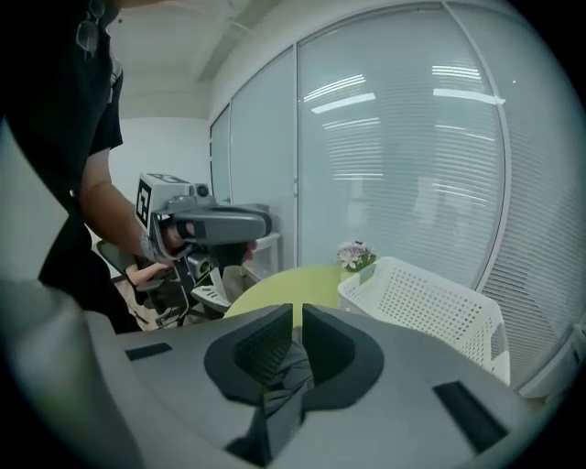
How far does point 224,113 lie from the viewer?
1.42 meters

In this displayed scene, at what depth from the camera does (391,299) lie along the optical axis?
0.36 m

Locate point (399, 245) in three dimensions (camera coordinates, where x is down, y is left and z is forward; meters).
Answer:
(0.057, -0.516, 0.579)

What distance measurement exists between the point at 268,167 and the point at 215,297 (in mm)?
1016

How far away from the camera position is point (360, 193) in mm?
657

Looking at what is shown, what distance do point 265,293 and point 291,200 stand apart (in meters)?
0.66

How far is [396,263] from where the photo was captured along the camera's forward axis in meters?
0.35

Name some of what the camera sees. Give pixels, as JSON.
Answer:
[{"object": "basket", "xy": [429, 306]}]

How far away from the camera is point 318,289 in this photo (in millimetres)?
572

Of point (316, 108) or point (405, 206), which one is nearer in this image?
point (405, 206)

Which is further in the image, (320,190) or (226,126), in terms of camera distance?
(226,126)

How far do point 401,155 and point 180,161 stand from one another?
110.24 inches

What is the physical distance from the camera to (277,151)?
3.104 ft

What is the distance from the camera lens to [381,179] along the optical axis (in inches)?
22.42

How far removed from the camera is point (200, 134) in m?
1.79

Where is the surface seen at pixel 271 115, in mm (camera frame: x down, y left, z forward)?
(-933, 177, 898)

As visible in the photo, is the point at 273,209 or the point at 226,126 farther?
the point at 226,126

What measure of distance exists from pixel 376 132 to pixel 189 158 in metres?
2.63
